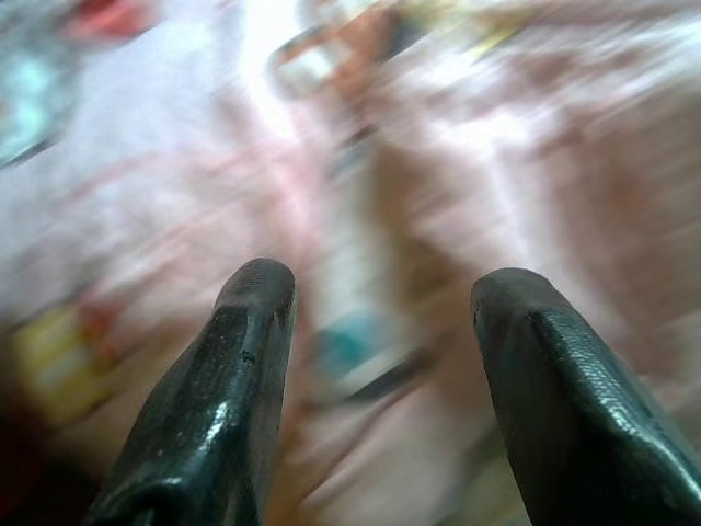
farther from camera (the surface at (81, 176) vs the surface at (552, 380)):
The surface at (81, 176)
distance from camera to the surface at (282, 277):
9.4 cm
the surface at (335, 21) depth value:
35.4 cm
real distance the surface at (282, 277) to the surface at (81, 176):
27.6 cm
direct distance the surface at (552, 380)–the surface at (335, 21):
36.2 cm
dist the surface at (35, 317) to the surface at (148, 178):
11.2 cm
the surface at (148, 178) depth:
30.1 cm
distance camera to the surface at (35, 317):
27.1 cm
